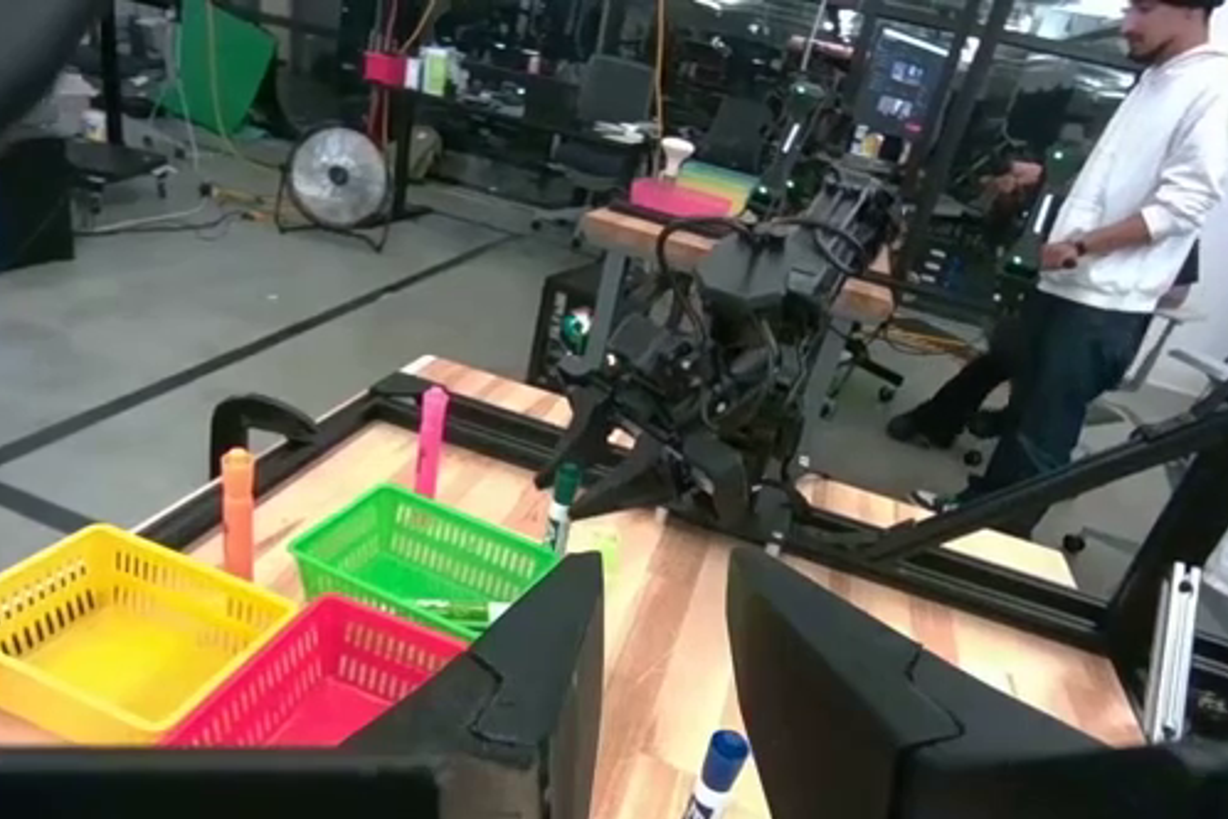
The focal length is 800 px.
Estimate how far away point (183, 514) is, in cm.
59.4
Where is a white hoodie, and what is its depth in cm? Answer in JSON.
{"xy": [1167, 146], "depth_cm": 176.0}
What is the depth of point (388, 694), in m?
0.489
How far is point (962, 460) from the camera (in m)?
3.030
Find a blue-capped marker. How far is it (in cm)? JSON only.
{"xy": [706, 790], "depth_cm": 36.2}
